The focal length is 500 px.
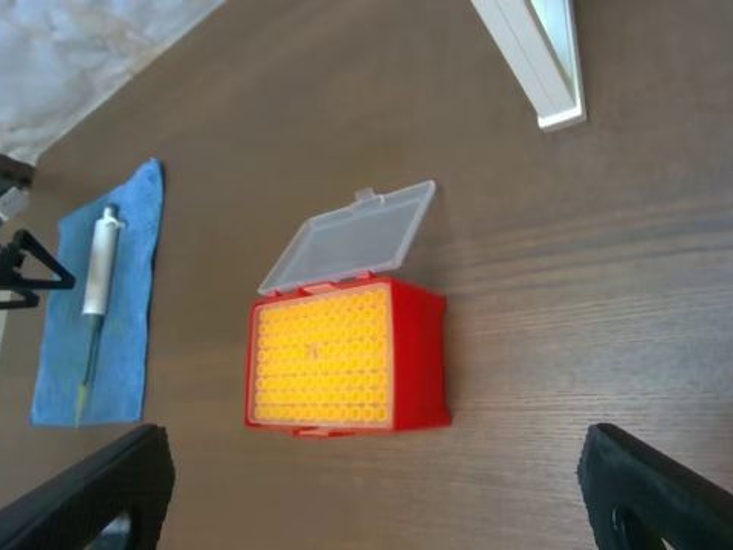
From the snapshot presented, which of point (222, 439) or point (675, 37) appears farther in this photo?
point (222, 439)

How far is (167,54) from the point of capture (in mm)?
671

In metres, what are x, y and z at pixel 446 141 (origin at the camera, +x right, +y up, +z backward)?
(0.056, 0.092, -0.346)

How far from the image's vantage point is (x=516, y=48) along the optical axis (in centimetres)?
25.1

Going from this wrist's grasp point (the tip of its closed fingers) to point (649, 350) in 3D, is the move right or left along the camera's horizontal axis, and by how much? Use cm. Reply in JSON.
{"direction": "right", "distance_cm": 13.7}

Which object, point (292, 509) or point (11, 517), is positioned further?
point (292, 509)

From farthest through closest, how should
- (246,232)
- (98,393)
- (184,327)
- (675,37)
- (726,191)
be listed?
(98,393) → (184,327) → (246,232) → (675,37) → (726,191)

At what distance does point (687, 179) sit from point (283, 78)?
1.214ft

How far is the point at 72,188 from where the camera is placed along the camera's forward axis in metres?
0.792

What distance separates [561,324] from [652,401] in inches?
2.26

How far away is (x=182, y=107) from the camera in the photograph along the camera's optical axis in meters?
0.610

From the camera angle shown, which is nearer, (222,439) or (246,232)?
(222,439)

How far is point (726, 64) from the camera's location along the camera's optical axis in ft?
0.804

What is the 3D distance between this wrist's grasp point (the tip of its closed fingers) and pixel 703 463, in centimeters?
19.7

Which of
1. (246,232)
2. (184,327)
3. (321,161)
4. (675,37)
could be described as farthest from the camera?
(184,327)

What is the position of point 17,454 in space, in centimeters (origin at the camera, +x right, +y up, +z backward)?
(-50.0, -25.8, -71.8)

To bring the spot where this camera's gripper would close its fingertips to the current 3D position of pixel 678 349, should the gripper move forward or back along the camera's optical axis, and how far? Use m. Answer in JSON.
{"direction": "forward", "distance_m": 0.134}

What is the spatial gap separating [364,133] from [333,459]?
9.77 inches

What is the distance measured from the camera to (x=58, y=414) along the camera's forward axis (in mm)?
651

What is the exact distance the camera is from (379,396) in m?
0.267

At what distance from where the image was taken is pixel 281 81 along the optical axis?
1.600ft

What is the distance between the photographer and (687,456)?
22.2 cm

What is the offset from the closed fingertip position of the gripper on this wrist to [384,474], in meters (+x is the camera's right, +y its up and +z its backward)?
(0.010, -0.098, -0.224)

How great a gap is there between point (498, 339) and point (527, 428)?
0.052 metres

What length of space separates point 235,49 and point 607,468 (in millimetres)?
581

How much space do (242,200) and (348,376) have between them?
0.265m

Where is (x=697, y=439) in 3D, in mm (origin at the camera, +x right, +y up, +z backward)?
(150, -74, -221)
